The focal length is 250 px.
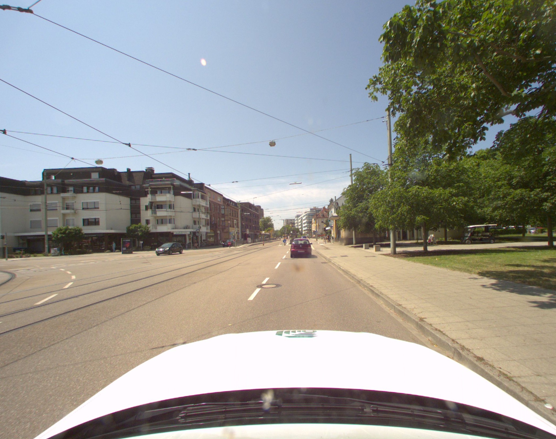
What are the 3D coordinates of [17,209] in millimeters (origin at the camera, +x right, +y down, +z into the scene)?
(-42963, -1529, 44617)

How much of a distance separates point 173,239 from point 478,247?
4747 cm

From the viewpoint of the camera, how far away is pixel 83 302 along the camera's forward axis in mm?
7112

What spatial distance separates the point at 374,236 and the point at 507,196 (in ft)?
44.7

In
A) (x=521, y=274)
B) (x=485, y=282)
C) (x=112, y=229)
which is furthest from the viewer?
(x=112, y=229)

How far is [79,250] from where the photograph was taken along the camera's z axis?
1636 inches

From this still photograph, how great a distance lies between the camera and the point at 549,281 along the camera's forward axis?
5824 millimetres

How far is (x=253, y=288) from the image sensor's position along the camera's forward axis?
292 inches

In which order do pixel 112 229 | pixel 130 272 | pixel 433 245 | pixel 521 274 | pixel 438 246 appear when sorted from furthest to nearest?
pixel 112 229
pixel 433 245
pixel 438 246
pixel 130 272
pixel 521 274

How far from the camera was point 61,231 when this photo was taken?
38780mm

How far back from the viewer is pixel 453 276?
723 centimetres

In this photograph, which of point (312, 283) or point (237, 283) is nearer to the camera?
point (312, 283)

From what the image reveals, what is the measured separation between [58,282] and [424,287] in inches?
559

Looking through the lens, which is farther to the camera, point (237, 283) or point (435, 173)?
point (435, 173)

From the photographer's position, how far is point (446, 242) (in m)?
27.4

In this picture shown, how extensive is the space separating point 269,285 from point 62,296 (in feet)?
21.0

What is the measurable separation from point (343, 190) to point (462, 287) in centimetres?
2534

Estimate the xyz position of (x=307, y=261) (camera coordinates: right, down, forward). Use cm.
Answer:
(195, 269, 1602)

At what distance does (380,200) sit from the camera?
54.9ft

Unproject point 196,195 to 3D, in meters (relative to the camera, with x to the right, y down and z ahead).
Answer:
(-17.02, -4.91, 54.69)

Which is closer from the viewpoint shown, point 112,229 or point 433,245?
point 433,245

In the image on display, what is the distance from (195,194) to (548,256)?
175 ft

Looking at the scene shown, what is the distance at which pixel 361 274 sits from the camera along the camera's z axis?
9.18 m
